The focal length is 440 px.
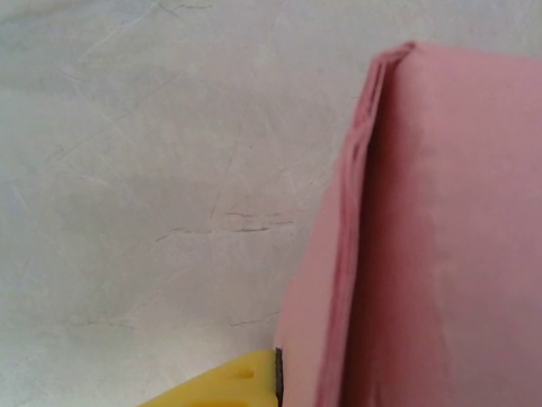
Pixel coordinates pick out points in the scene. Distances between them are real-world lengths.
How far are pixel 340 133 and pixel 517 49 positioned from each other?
0.269ft

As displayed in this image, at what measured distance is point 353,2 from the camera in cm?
14.3

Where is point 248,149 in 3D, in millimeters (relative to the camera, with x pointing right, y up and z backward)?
(-7, 16, -132)

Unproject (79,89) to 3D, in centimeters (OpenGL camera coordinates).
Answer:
(-5.1, 3.0, -11.9)

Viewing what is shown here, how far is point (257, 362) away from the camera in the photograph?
83mm

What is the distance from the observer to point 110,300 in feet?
0.392

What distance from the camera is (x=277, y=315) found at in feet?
0.435

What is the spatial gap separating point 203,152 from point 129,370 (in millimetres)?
63

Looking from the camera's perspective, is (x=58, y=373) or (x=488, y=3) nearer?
(x=58, y=373)

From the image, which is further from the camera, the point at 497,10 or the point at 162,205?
the point at 497,10

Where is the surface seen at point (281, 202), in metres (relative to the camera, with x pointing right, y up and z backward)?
(0.003, 0.000, -0.134)

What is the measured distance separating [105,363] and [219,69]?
0.087 meters

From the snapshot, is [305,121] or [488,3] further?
[488,3]

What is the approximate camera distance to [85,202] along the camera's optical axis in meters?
0.118

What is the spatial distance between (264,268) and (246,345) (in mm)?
23

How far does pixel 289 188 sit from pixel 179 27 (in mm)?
56

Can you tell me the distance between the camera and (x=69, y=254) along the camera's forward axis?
117 mm

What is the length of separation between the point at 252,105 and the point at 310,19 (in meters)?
0.034

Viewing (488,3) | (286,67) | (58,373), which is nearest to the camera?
(58,373)

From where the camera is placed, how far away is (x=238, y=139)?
13.1cm

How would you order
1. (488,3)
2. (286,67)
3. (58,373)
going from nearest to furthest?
(58,373)
(286,67)
(488,3)

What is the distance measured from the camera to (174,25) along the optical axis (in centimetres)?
12.6

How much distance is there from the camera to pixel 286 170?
0.135m
